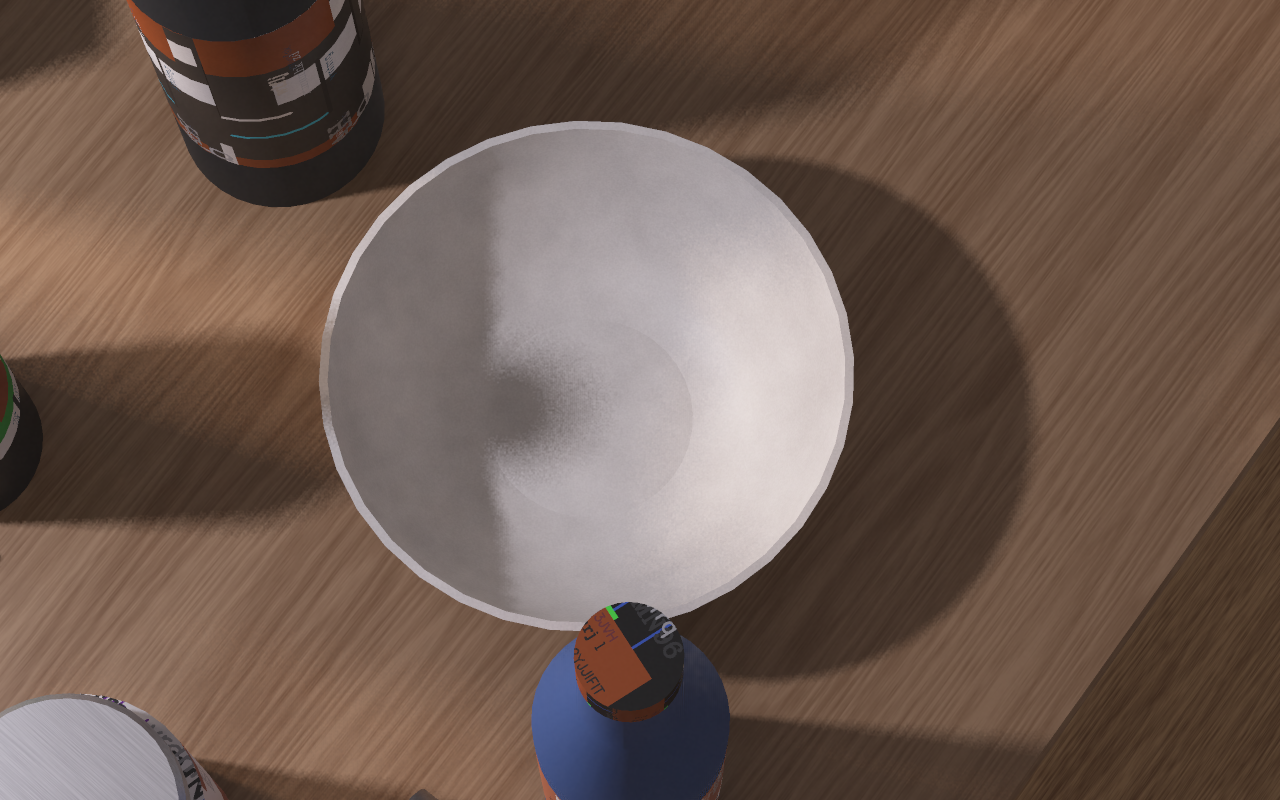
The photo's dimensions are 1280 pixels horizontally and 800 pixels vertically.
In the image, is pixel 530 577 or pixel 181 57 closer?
pixel 181 57

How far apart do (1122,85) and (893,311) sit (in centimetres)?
12.5

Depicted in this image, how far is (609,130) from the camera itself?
3.298 ft

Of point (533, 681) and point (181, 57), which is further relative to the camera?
point (533, 681)

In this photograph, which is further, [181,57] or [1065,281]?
[1065,281]

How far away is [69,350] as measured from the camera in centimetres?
104.7

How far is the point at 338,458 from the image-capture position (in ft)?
3.184

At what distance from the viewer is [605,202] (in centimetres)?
103.2

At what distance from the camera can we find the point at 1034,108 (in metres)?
1.073

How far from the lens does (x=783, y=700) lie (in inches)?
39.72

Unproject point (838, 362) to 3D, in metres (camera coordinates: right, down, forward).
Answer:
(0.068, -0.013, 0.987)

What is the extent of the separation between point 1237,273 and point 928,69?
0.137 m

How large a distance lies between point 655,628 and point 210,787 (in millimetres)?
213

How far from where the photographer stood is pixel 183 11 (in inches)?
35.42

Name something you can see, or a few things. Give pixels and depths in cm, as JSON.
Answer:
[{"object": "bowl", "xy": [586, 374], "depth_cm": 103.9}]

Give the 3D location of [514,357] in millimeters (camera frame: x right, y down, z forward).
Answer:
(-45, -15, 1041)

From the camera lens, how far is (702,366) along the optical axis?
1038 mm

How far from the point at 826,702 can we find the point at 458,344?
0.603ft
